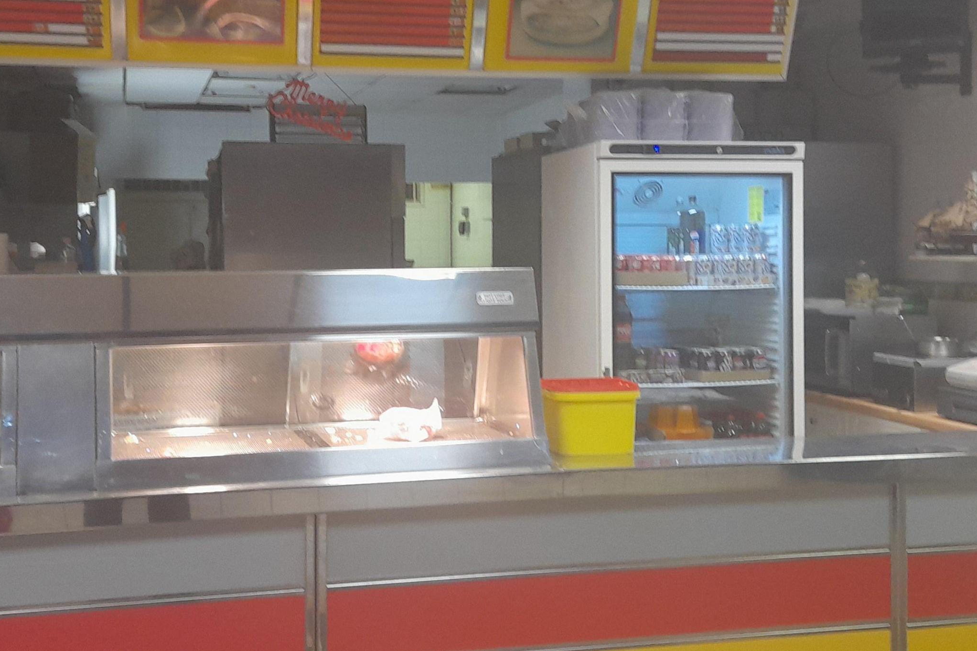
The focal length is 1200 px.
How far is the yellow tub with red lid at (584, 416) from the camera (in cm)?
298.6
